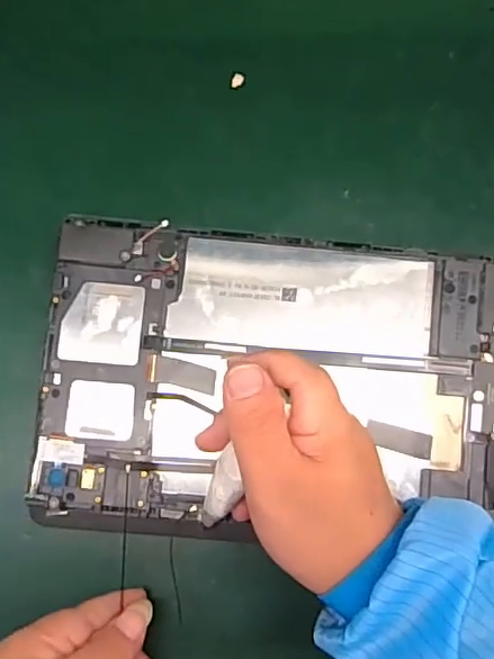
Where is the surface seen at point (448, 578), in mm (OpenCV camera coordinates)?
(77, 95, 226)

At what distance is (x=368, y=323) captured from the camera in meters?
0.33

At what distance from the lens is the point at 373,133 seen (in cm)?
36.4

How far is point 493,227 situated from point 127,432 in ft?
0.75

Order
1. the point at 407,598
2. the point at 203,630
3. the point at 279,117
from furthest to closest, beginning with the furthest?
the point at 279,117, the point at 203,630, the point at 407,598

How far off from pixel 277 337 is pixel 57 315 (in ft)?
0.38

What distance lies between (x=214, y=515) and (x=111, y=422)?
0.08 metres

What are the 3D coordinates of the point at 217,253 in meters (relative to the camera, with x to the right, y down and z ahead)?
(-0.015, -0.039, 0.337)

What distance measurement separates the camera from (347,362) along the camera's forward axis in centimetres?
31.8

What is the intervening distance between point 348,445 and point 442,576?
61 mm

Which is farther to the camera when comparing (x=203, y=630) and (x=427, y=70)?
(x=427, y=70)

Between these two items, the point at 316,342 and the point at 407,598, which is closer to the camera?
the point at 407,598

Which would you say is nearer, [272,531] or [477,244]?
[272,531]

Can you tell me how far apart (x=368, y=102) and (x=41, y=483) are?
27.4 cm

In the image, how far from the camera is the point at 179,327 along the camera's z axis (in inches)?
12.99

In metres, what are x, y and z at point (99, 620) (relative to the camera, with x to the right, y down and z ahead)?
(-0.069, 0.137, 0.284)

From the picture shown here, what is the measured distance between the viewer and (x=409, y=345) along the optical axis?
12.67 inches

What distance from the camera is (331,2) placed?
0.38m

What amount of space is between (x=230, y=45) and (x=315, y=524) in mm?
279

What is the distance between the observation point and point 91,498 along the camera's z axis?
0.31 m

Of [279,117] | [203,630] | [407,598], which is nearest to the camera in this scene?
[407,598]

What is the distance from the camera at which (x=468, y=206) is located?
0.35 meters

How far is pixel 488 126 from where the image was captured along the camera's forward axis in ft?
1.21
